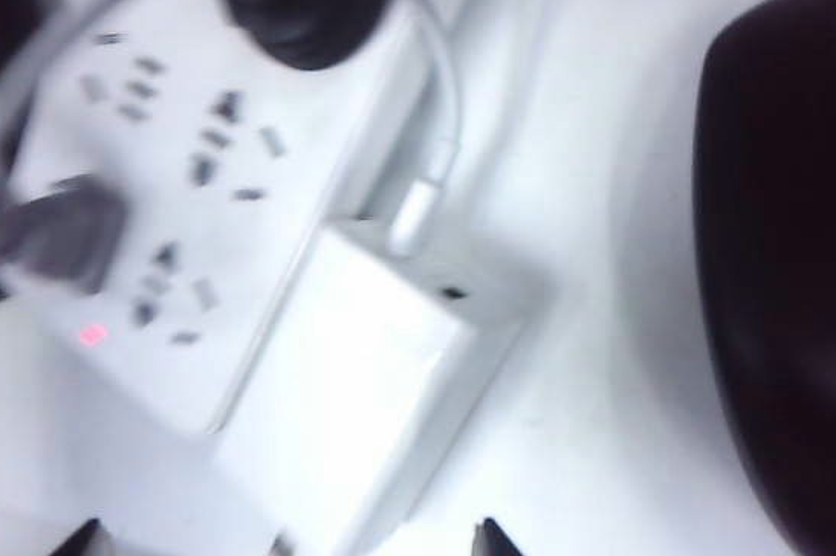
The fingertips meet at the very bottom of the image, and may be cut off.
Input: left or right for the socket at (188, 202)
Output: left
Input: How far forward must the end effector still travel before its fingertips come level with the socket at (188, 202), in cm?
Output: 9.2 cm
